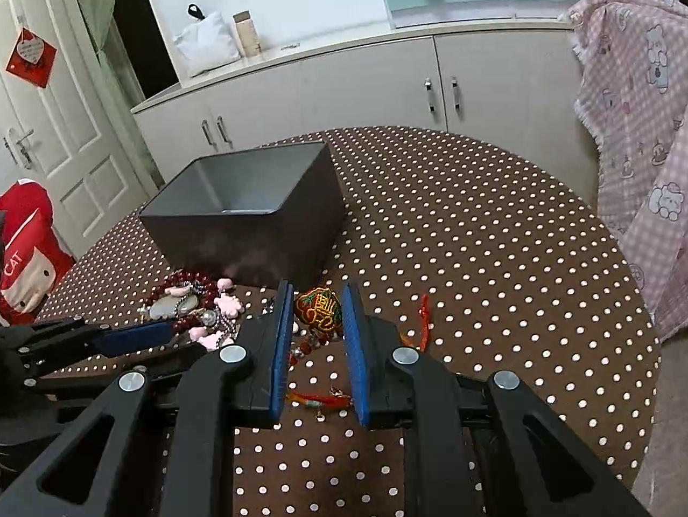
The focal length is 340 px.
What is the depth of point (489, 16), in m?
0.71
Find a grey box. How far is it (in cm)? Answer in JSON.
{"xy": [258, 216], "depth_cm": 18.8}
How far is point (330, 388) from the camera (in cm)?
15.6
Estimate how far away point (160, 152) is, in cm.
123.7
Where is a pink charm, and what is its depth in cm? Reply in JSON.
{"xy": [229, 304], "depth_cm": 21.9}
